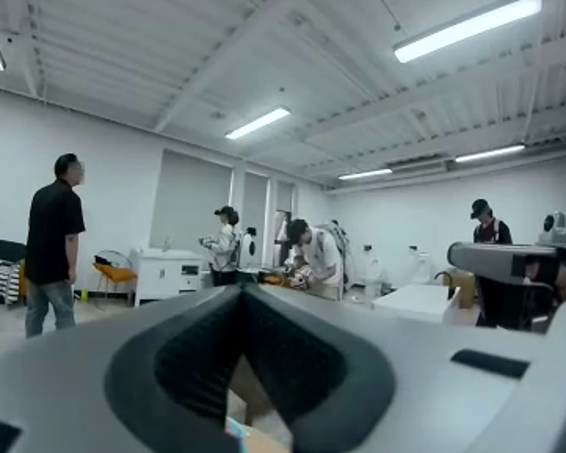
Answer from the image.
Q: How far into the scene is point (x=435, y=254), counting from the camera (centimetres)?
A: 486.9 cm or so.
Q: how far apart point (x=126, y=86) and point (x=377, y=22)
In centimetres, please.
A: Roughly 279.0 cm in a straight line.
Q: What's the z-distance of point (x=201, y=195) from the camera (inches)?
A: About 156.9 in.
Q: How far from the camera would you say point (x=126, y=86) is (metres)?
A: Approximately 2.125 m.
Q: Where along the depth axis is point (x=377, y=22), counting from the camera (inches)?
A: Somewhere near 55.0 in.
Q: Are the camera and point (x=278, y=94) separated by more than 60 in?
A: yes
